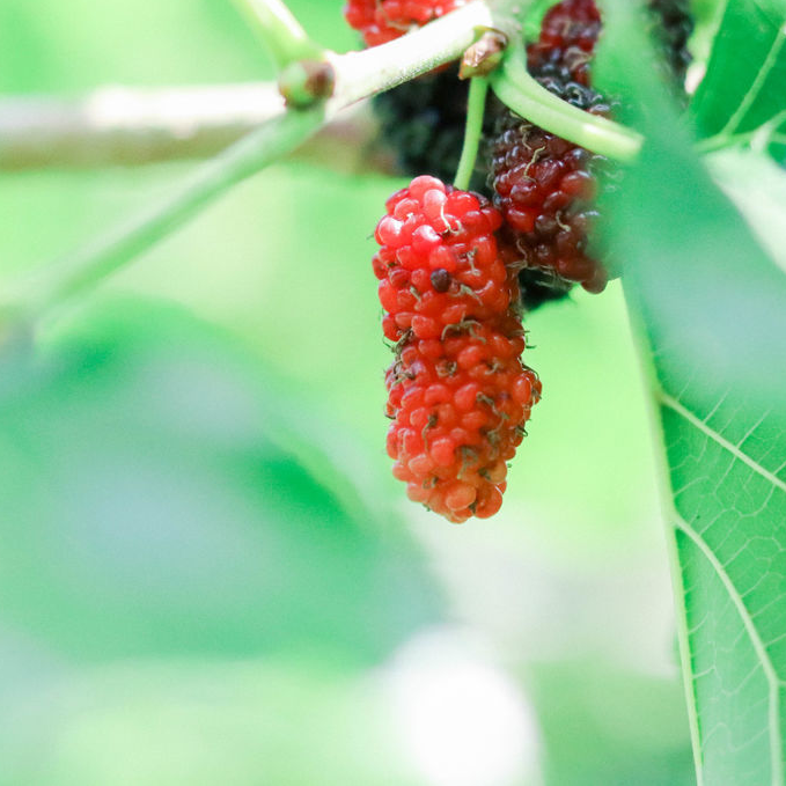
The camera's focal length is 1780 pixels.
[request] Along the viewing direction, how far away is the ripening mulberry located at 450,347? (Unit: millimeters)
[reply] About 130 mm.
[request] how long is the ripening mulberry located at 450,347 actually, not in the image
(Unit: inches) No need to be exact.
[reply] About 1 in.
